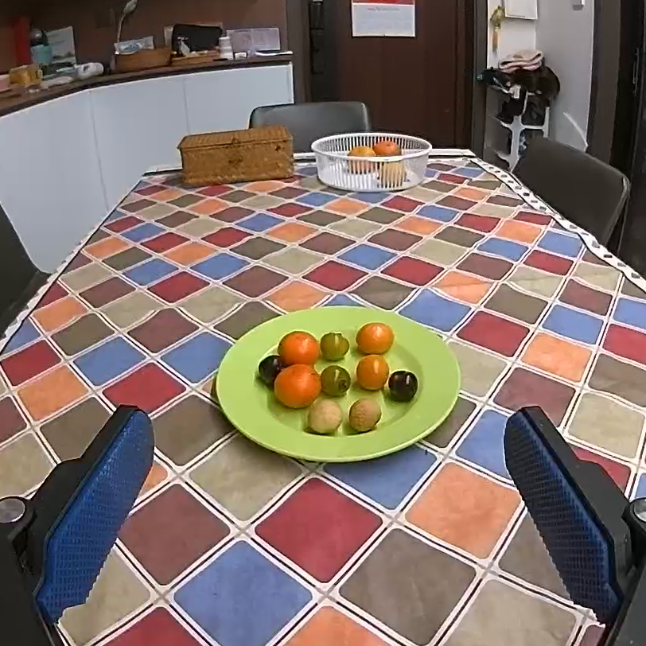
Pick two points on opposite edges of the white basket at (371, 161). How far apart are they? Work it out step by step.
Real size ≈ 23.3 cm
Edge pixels: (315, 161), (428, 161)
Size in pixels = 428 - 315 = 113 px
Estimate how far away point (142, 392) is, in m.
0.442
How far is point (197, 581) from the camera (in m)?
0.268
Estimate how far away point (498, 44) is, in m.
2.157
